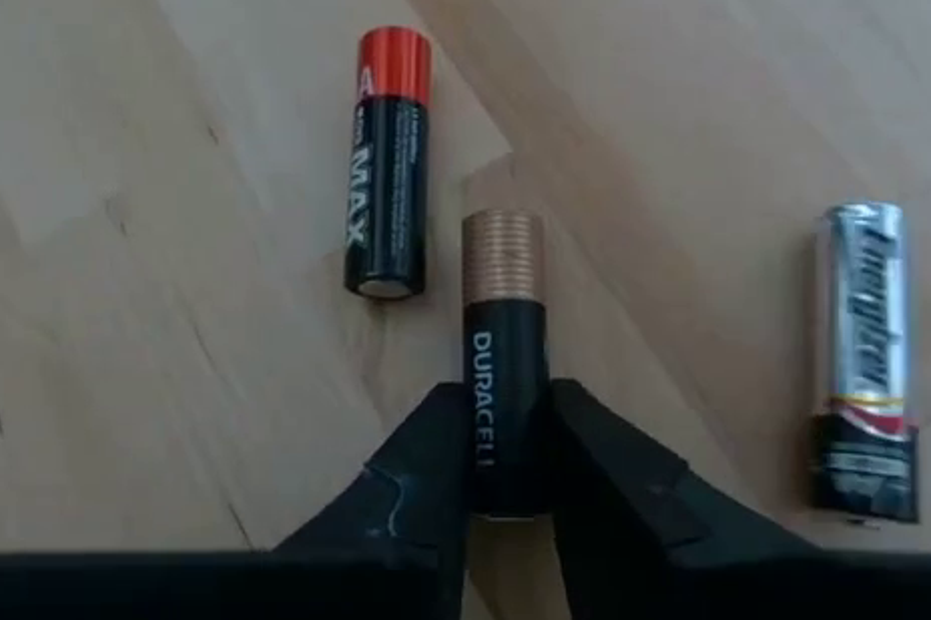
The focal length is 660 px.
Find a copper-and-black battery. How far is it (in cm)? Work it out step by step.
Location: (502, 362)
Edge pixels: (502, 211), (510, 515)
Apparent size = sqrt((510 - 502)^2 + (515 - 211)^2) = 304 px
True size: about 4.5 cm
Distance from the camera = focal length * true size / apparent size = 660 * 4.5 / 304 = 9.8 cm
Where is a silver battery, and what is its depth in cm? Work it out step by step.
Location: (865, 362)
Edge pixels: (863, 203), (863, 520)
Apparent size = 520 - 203 = 317 px
True size: about 4.7 cm
Distance from the camera = focal length * true size / apparent size = 660 * 4.7 / 317 = 9.8 cm
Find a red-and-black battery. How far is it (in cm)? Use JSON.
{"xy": [388, 165], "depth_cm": 10.7}
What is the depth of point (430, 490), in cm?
6.7
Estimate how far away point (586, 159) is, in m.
0.116
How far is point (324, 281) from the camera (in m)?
0.114
